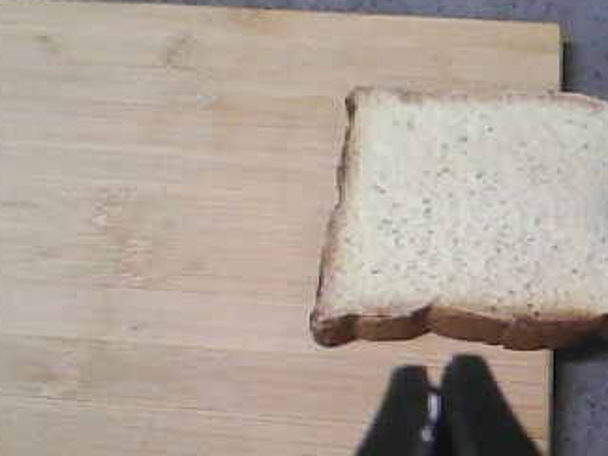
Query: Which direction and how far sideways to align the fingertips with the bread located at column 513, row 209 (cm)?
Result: 2.6 centimetres to the right
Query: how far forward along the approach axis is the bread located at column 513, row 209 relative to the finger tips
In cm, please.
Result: about 21.9 centimetres
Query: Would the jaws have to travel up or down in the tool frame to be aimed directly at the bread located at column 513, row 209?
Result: down
